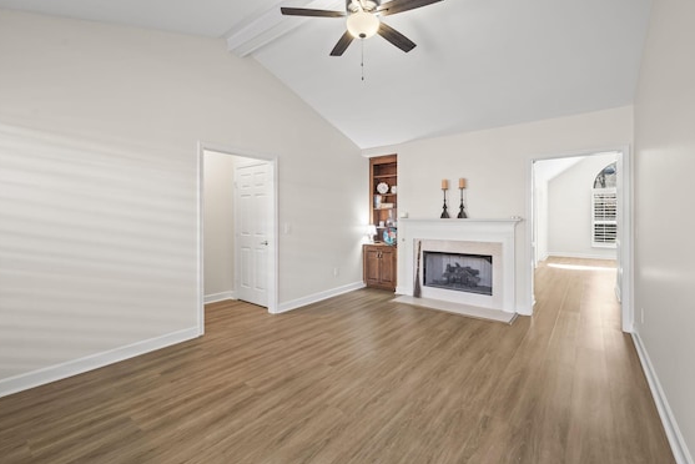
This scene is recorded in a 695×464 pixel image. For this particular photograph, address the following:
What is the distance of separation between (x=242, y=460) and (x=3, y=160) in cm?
273

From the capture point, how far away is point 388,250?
548cm

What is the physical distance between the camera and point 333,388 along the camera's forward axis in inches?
96.6

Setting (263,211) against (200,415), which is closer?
(200,415)

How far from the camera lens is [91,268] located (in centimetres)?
284

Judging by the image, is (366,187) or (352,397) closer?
(352,397)

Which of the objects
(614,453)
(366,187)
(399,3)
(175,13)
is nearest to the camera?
(614,453)

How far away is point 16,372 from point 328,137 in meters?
4.22

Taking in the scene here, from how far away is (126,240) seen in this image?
302 cm

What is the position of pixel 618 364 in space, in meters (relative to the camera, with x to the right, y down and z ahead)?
(2.39, 1.17, 2.70)

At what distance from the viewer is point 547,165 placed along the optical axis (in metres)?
7.58

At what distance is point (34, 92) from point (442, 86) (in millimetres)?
3794

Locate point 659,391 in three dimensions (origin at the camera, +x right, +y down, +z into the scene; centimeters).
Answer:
(217, 110, 212)

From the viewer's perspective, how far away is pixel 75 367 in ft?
9.15

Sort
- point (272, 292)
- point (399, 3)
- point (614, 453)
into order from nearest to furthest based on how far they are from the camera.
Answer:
point (614, 453)
point (399, 3)
point (272, 292)

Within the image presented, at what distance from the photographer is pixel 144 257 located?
123 inches

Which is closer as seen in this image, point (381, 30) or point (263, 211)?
point (381, 30)

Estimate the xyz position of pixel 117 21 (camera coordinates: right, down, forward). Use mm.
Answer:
(-2042, -1883, 2869)

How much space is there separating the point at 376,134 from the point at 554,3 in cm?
293

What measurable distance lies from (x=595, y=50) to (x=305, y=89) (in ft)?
10.7

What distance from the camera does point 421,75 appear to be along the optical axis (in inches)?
140

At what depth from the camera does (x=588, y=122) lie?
11.8ft

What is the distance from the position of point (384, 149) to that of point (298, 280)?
271 cm
